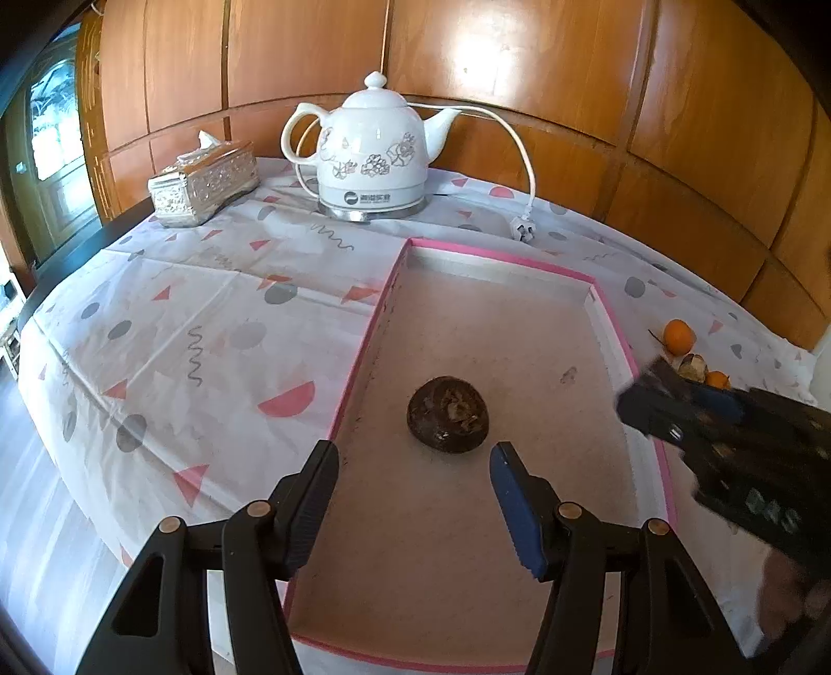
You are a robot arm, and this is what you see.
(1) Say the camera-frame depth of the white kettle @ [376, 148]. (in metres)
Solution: 0.300 metres
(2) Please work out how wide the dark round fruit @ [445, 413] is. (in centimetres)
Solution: 4.4 centimetres
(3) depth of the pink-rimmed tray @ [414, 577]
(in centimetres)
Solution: 12.3 centimetres
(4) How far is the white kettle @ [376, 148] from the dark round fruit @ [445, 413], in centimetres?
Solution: 30.6 centimetres
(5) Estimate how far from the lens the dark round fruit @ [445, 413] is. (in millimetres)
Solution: 159 millimetres
